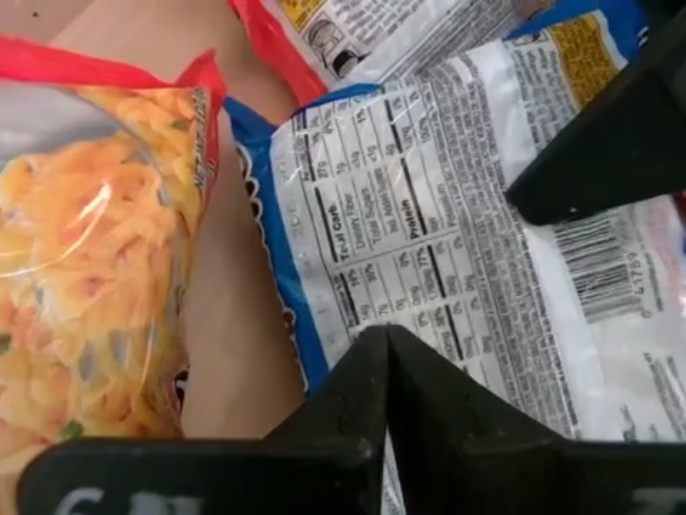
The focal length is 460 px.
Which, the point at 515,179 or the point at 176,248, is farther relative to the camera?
the point at 515,179

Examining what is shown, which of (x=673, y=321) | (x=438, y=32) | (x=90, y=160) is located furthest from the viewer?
(x=438, y=32)

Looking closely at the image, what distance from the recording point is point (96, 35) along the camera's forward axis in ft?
0.443

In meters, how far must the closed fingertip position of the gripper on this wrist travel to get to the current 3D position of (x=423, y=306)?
0.013

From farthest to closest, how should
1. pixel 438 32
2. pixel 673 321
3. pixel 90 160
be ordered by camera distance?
pixel 438 32 > pixel 673 321 > pixel 90 160

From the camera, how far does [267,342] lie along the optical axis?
0.433 ft

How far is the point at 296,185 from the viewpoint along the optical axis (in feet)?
0.378

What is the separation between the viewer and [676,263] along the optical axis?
115 mm

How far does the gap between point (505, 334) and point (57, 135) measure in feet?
0.337

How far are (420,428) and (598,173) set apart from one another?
7.1 centimetres

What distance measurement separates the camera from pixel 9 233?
0.234 ft

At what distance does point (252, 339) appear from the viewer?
130 millimetres

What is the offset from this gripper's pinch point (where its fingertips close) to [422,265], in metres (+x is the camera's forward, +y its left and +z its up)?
(0.002, -0.010, 0.018)

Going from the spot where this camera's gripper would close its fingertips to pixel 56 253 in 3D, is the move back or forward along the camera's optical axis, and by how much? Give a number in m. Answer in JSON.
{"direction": "back", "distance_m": 0.036}

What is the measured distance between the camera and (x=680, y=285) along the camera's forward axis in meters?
0.114

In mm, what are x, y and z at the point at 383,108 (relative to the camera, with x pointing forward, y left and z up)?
(113, -10, 36)

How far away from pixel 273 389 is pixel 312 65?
0.310ft

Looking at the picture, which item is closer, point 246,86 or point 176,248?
point 176,248

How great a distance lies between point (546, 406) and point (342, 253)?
0.197 feet

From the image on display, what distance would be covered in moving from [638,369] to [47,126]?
13.7 centimetres

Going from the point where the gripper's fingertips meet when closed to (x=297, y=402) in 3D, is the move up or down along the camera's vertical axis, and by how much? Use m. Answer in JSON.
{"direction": "down", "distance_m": 0.021}

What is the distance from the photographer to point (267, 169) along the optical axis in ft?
0.386

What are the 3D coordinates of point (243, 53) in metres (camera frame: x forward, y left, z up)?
(0.155, 0.033, 0.068)

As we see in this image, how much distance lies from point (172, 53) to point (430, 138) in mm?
88

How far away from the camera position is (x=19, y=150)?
79 mm

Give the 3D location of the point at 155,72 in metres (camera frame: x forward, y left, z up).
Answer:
(0.140, 0.057, 0.056)
